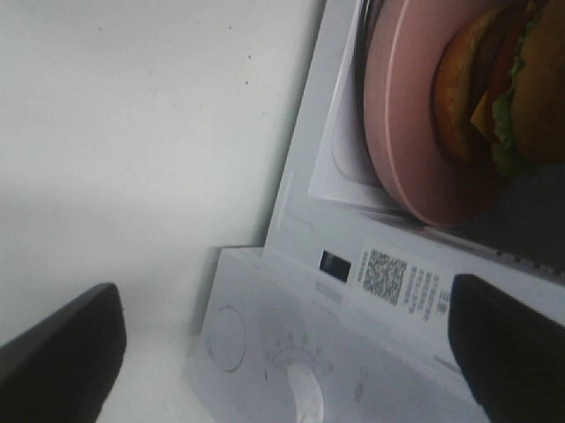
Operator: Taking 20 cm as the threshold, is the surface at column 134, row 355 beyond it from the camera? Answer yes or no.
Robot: yes
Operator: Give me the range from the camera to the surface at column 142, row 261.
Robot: 26.5 cm
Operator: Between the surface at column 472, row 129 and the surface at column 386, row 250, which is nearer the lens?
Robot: the surface at column 386, row 250
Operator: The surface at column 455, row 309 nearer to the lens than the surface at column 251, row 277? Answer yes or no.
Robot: yes
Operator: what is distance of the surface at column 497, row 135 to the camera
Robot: 27.8 cm
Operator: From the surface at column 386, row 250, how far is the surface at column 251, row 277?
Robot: 7.4 cm
